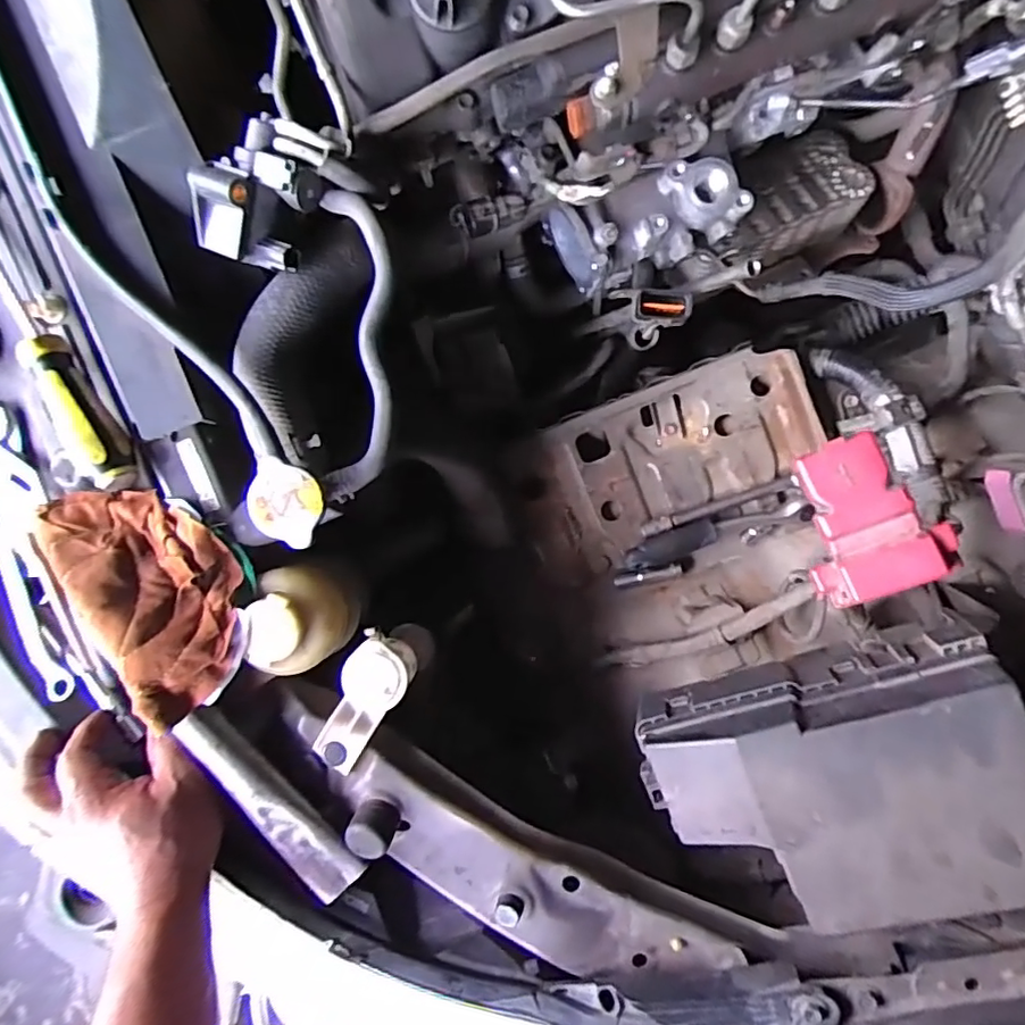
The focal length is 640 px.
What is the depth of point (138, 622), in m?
0.381
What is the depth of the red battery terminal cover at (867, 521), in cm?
40.2
